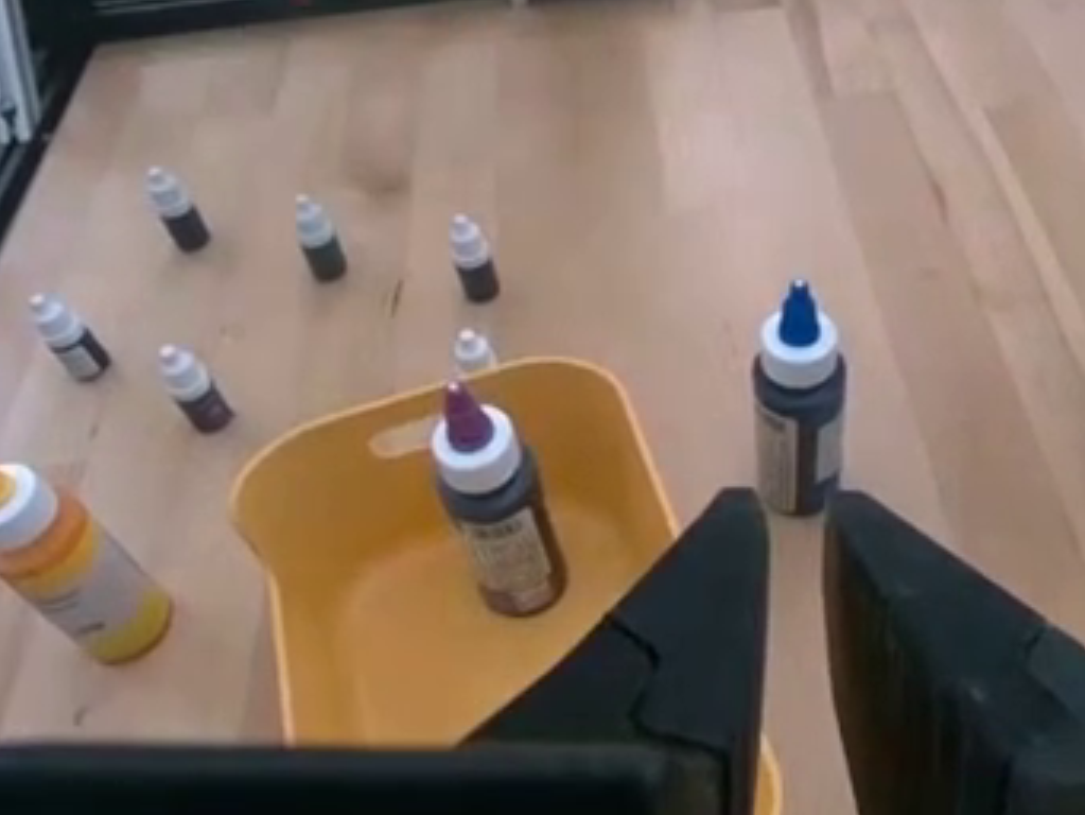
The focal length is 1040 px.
Does the blue-topped bottle near [800, 364] measure more than 2 centimeters in width?
yes
Is the 5.4 centimeters finger gap too small to fit the purple-topped bottle near [488, 475]?
no
right or left: where does the purple-topped bottle near [488, 475] have to go to get to the blue-topped bottle near [800, 364]?
right
